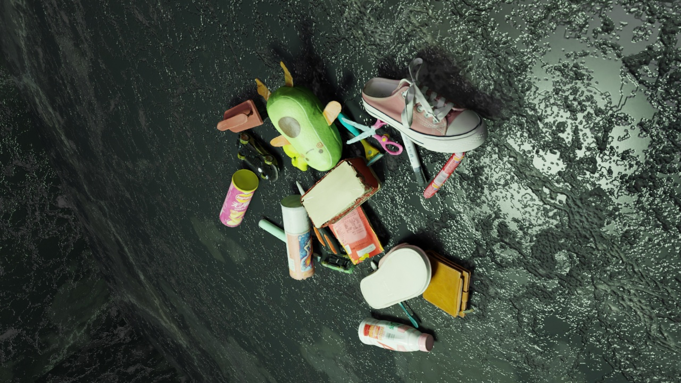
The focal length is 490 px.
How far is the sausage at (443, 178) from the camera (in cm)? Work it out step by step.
Edge pixels: (461, 152), (425, 198)
True size parallel to the image plane ≈ 10.5 cm
Size in the image = √((461 - 425)² + (198 - 152)²) = 58 px
Depth = focal length × true size / size in the image = 490 × 10.5 / 58 = 88.7 cm
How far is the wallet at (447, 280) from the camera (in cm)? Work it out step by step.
Edge pixels: (427, 251), (471, 312)
True size parallel to the image plane ≈ 15.7 cm
Size in the image = √((471 - 427)² + (312 - 251)²) = 75 px
Depth = focal length × true size / size in the image = 490 × 15.7 / 75 = 102.6 cm
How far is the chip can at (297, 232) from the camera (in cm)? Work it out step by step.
Edge pixels: (293, 194), (304, 279)
True size parallel to the image plane ≈ 21.9 cm
Size in the image = √((304 - 293)² + (279 - 194)²) = 86 px
Depth = focal length × true size / size in the image = 490 × 21.9 / 86 = 124.8 cm
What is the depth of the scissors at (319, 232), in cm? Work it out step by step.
Edge pixels: (295, 182), (340, 254)
True size parallel to the image plane ≈ 20.2 cm
Size in the image = √((340 - 295)² + (254 - 182)²) = 85 px
Depth = focal length × true size / size in the image = 490 × 20.2 / 85 = 116.4 cm
